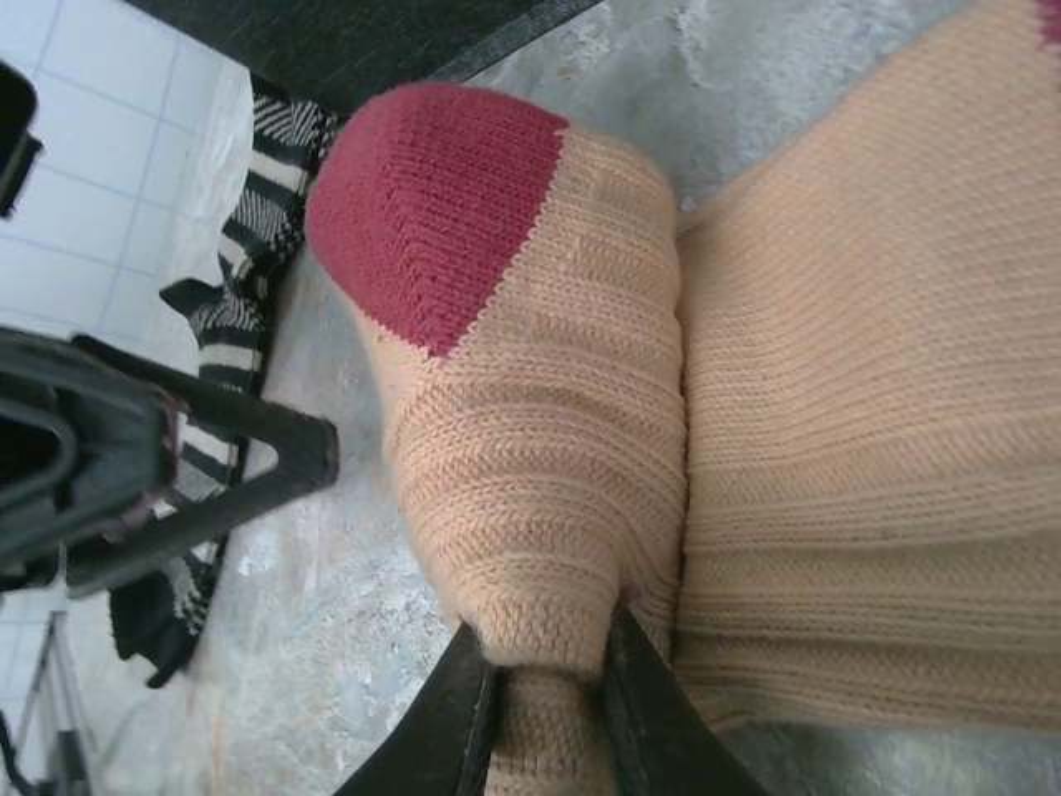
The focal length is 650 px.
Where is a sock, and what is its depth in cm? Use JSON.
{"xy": [494, 239], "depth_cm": 9.3}
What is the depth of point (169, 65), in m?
0.63
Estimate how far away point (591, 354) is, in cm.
9.2
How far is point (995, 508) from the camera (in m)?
0.07
